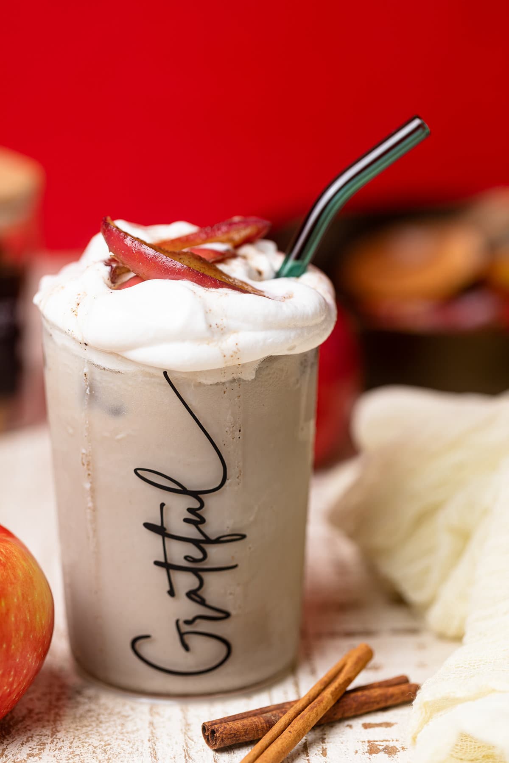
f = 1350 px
| the whipped cream swirl located at <190, 309> tip-to-tip length | 91 mm |
| the glass cup located at <181, 515> aperture needed | 80 mm |
| the green glass straw located at <347, 191> width estimate | 8 mm |
| the second cinnamon stick located at <337, 712> breadth | 11 mm |
